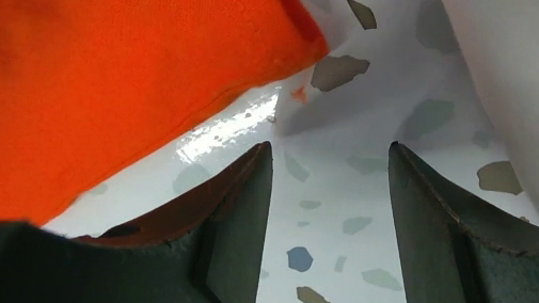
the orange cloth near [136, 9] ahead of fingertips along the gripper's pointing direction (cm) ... 3.1
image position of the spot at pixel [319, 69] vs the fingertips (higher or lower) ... higher
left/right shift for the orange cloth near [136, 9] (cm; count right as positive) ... -6.4
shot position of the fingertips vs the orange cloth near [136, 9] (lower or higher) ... lower
